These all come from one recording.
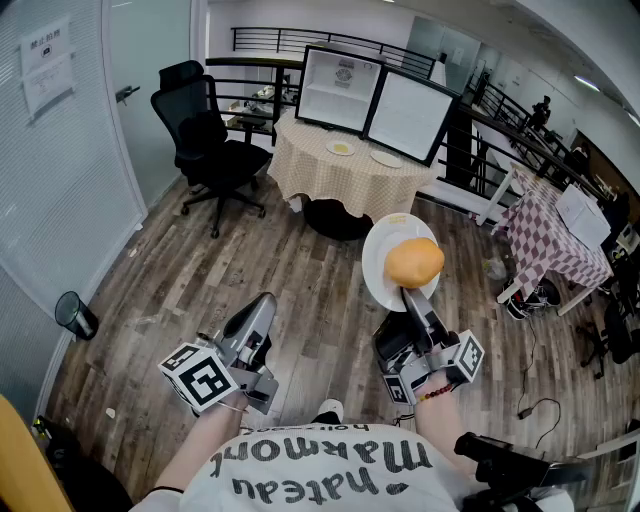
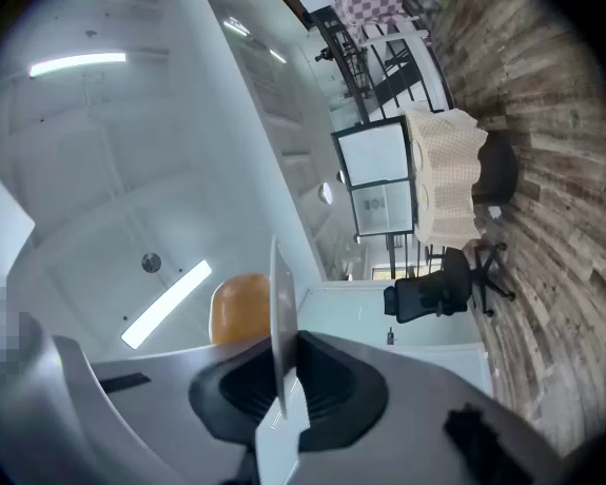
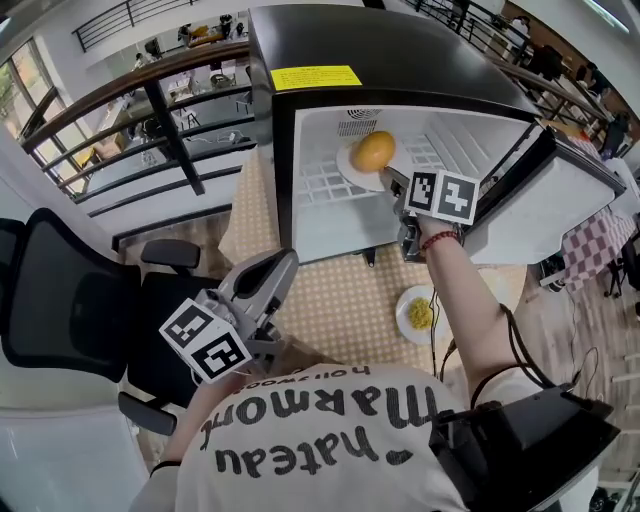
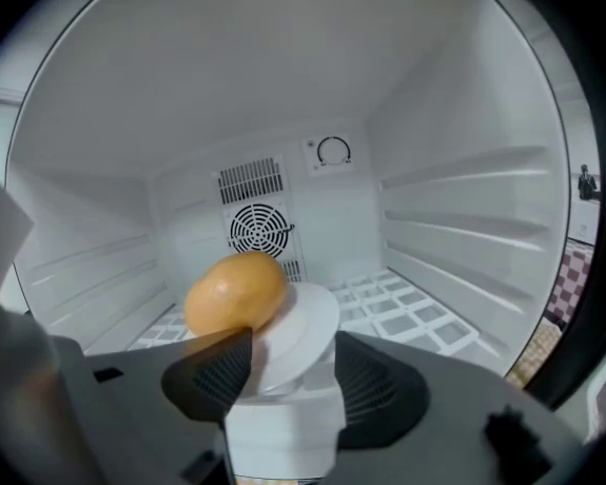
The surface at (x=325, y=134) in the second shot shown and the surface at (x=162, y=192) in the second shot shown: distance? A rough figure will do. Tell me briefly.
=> Roughly 5.2 m.
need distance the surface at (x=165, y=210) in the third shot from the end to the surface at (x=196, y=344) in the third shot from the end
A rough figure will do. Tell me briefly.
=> 2.1 m
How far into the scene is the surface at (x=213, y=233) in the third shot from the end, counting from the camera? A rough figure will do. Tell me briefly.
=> Roughly 2.7 m.
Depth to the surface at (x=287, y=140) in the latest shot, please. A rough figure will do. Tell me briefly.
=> Roughly 0.2 m from the viewpoint.
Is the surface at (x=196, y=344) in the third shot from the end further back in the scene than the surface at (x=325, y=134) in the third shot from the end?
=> No.
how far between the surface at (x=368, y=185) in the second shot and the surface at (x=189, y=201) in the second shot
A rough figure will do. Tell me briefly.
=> Approximately 2.8 m.
